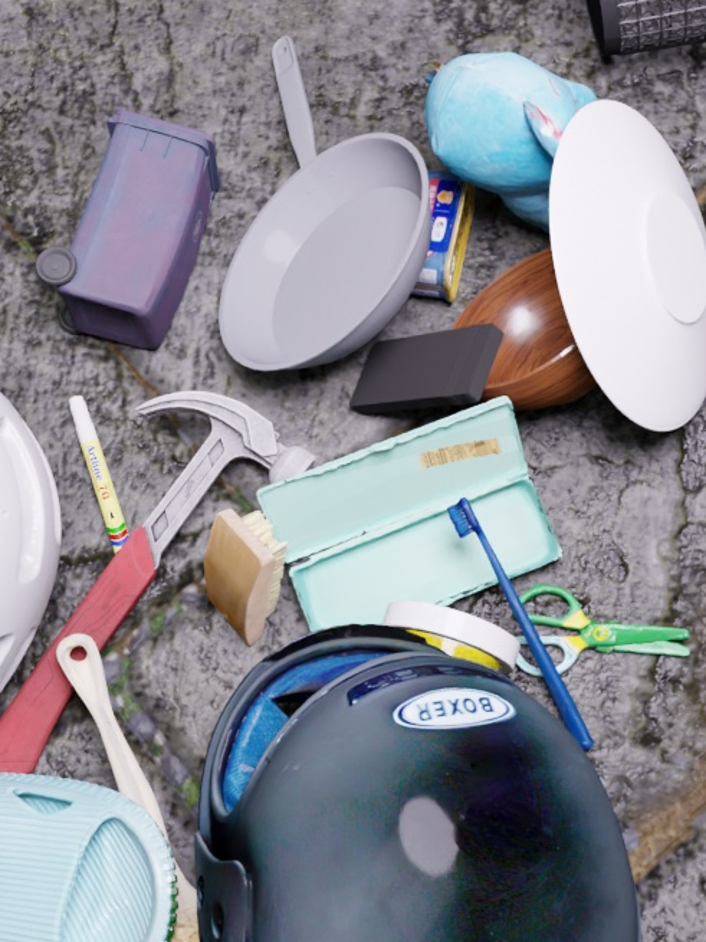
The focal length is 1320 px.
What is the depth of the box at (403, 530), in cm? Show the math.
Edges: (288, 576), (533, 481)
True span across the line of sight ≈ 18.3 cm
Apparent span = √((533 - 288)² + (576 - 481)²) = 263 px
Depth = focal length × true span / apparent span = 1320 × 18.3 / 263 = 91.8 cm
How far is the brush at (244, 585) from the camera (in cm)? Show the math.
Edges: (261, 511), (243, 641)
True span across the line of sight ≈ 9.0 cm
Apparent span = √((261 - 243)² + (641 - 511)²) = 131 px
Depth = focal length × true span / apparent span = 1320 × 9.0 / 131 = 90.7 cm
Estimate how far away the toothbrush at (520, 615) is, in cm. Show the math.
Edges: (455, 503), (585, 750)
True span across the line of sight ≈ 18.9 cm
Apparent span = √((585 - 455)² + (750 - 503)²) = 279 px
Depth = focal length × true span / apparent span = 1320 × 18.9 / 279 = 89.4 cm
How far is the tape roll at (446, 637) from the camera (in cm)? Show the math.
Edges: (386, 610), (518, 654)
True span across the line of sight ≈ 9.3 cm
Apparent span = √((518 - 386)² + (654 - 610)²) = 139 px
Depth = focal length × true span / apparent span = 1320 × 9.3 / 139 = 88.3 cm
